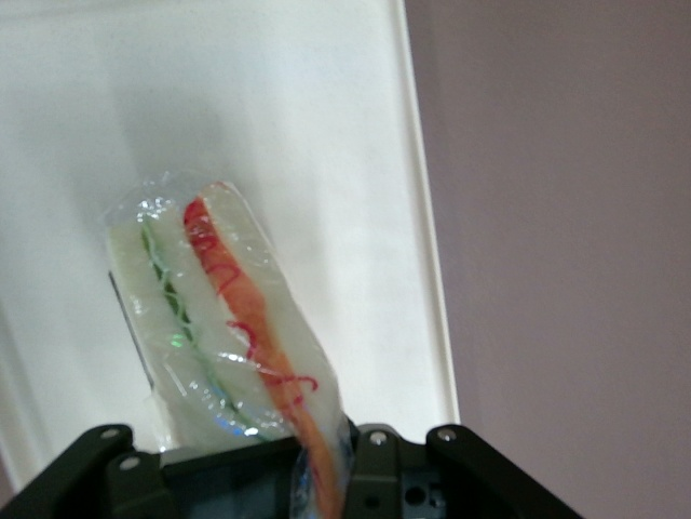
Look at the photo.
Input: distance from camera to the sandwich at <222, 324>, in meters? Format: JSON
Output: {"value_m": 0.126}
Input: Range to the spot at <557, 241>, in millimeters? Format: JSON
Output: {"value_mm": 267}
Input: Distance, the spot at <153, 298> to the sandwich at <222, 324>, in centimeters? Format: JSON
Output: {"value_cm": 2.6}
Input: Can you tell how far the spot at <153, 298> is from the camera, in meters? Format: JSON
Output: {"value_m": 0.132}
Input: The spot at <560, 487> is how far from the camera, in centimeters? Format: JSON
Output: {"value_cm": 30.2}
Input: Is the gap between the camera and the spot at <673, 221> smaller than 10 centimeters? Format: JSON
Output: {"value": false}
